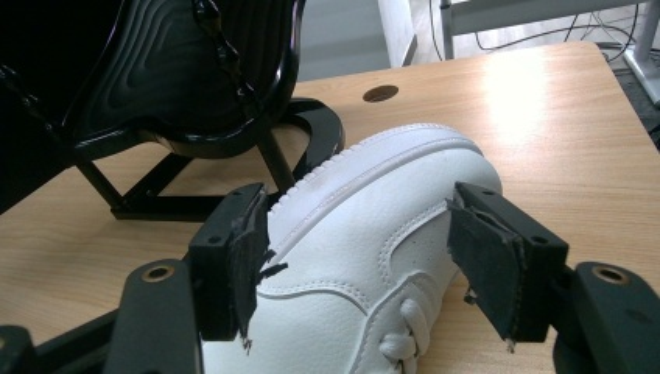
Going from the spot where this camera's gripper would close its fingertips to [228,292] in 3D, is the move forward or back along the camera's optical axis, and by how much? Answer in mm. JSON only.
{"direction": "back", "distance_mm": 40}

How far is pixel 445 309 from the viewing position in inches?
8.18

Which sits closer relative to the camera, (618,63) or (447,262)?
(447,262)

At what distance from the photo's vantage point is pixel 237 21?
31.3 centimetres

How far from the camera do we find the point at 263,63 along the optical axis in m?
0.270

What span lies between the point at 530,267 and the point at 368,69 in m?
1.856

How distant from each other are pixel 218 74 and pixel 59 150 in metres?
0.195

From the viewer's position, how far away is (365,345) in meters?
0.121

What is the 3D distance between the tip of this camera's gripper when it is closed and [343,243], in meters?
0.028

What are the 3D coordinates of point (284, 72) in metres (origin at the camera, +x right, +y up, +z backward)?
(-0.035, 0.088, -0.260)

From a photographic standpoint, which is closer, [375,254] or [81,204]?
[375,254]

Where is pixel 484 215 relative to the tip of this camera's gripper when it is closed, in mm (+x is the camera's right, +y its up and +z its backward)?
(29, -1, 30)

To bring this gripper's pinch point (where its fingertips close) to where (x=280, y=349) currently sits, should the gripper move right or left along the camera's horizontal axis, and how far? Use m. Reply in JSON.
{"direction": "left", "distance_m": 0.026}

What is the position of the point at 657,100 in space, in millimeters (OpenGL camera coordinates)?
(1184, 310, -1215)

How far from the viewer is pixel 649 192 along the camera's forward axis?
0.227m

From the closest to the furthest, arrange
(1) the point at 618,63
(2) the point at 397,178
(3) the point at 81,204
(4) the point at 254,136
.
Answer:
(2) the point at 397,178 → (4) the point at 254,136 → (3) the point at 81,204 → (1) the point at 618,63

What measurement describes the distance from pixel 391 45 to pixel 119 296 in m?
1.732

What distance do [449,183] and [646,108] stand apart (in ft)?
5.176

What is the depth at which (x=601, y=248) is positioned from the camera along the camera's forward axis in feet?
0.682

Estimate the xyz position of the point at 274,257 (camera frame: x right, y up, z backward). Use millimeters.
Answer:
(-23, -30, -142)

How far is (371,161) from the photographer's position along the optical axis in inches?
6.17

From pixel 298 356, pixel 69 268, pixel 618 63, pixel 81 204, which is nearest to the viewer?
pixel 298 356

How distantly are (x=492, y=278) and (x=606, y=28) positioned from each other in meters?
2.270

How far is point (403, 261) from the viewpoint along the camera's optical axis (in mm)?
136

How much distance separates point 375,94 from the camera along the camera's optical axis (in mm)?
461

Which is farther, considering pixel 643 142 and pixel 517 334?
pixel 643 142

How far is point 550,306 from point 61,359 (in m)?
0.095
